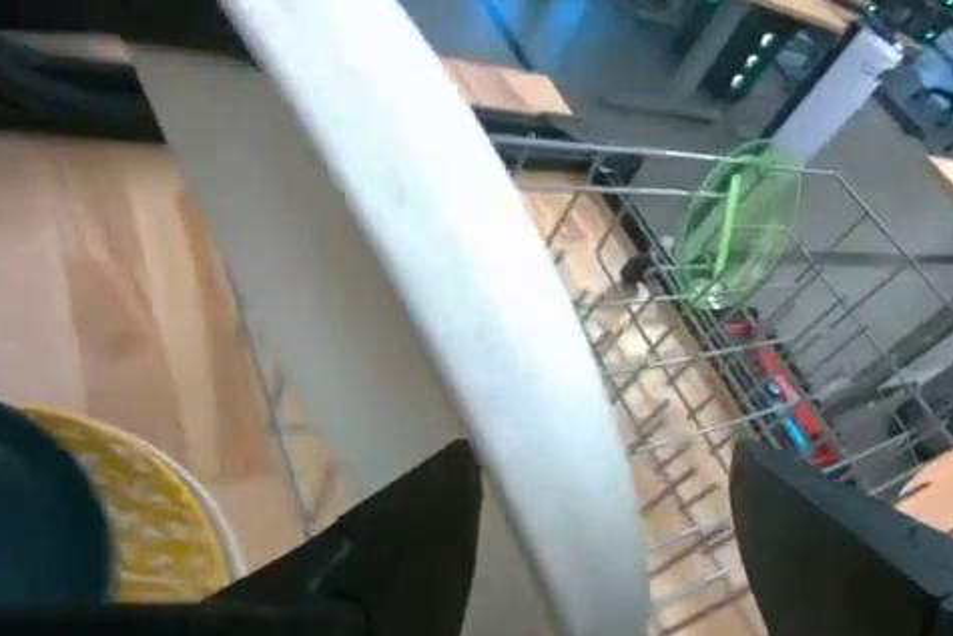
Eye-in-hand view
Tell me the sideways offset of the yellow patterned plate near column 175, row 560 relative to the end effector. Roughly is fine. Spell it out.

left: nineteen centimetres

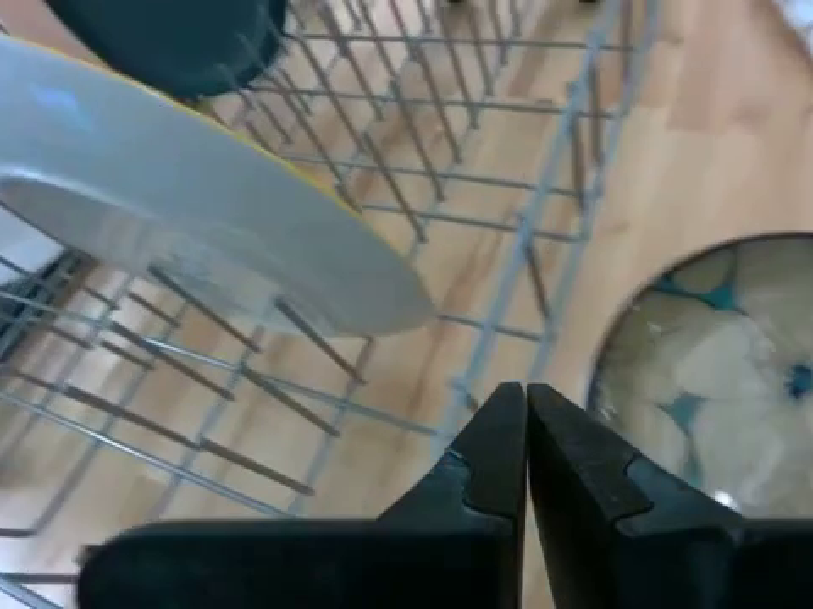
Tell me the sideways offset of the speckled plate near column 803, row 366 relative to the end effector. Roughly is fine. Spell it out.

right: sixteen centimetres

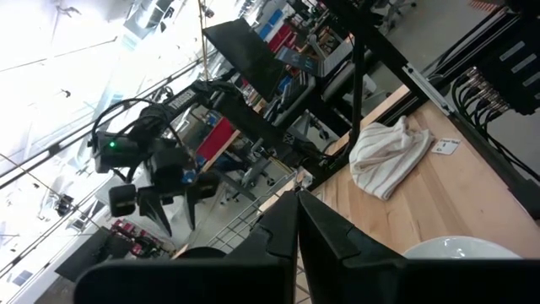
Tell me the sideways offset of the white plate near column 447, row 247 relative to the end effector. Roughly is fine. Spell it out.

right: twenty-two centimetres

